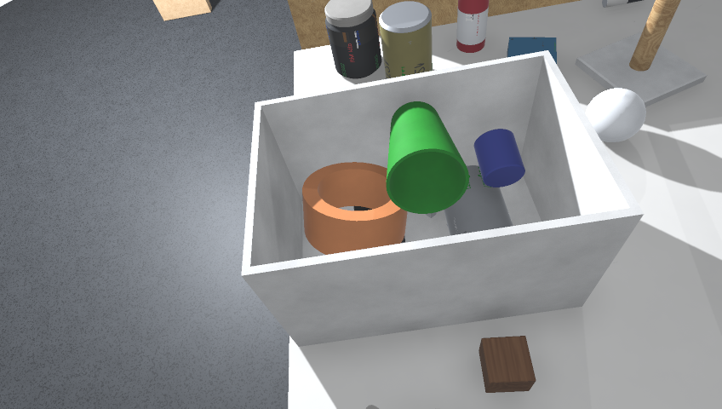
From the viewpoint of this photo, the cube located at (506, 364) is thirty-nine centimetres away.
The distance from the camera to the jar located at (353, 37) is sixty-five centimetres.
The distance from the camera to the point at (436, 166) is forty-four centimetres.
As the crow flies, the cube located at (506, 364) to the jar located at (353, 37) is forty-nine centimetres.
Compared with the point at (115, 287), the point at (225, 8) is farther from the lens by eighty-nine centimetres.
